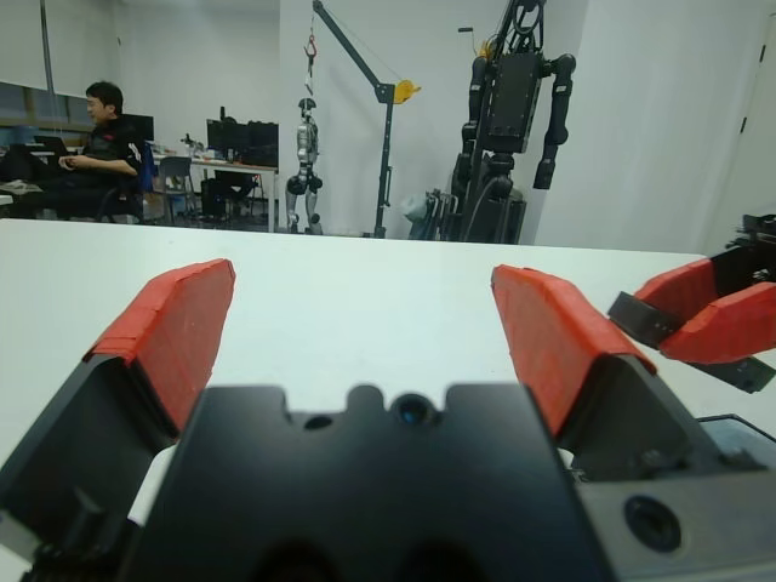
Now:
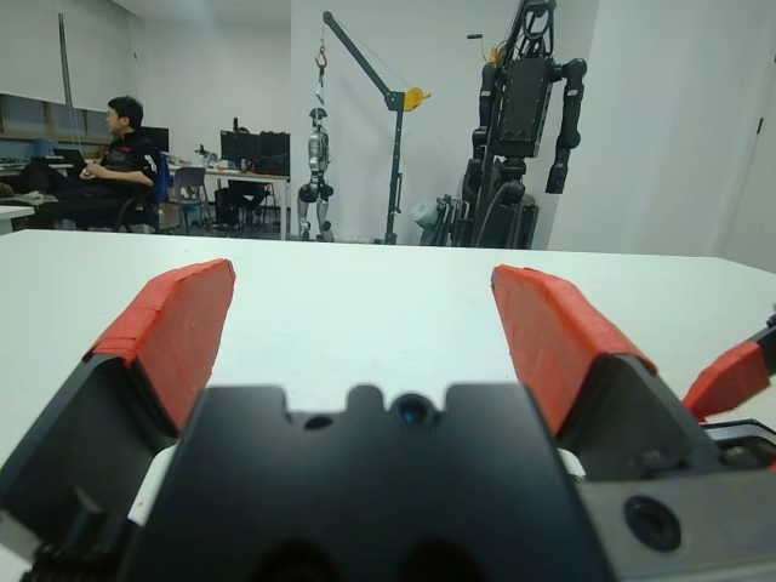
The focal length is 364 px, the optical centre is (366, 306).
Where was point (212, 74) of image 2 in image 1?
[198, 61]
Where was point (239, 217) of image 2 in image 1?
[226, 208]
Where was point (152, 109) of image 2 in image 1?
[134, 95]
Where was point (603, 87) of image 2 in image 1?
[591, 84]
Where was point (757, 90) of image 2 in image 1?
[742, 89]
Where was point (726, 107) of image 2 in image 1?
[711, 105]
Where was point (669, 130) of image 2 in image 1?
[655, 128]
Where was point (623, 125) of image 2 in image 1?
[610, 122]
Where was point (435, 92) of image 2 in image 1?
[426, 85]
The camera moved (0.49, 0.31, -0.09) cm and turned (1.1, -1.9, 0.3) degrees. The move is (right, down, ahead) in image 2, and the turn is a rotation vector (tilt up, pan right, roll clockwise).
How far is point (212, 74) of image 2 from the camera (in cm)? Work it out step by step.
Same point in image 1: (198, 61)
Lens distortion: small
With the camera's turn undone = (198, 61) rotated by (-1.1, 1.9, -0.3) degrees = (213, 75)
Disparity in x = 213 − 212 = 1 px, too small to triangulate
Depth by eye ≈ 352.5 cm
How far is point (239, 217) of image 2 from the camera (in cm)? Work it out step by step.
Same point in image 1: (226, 208)
Lens distortion: small
With the camera's turn undone = (226, 208) rotated by (-1.1, 1.9, -0.3) degrees = (240, 217)
Disparity in x = 240 − 239 = 1 px, too small to triangulate
Depth by eye ≈ 339.0 cm
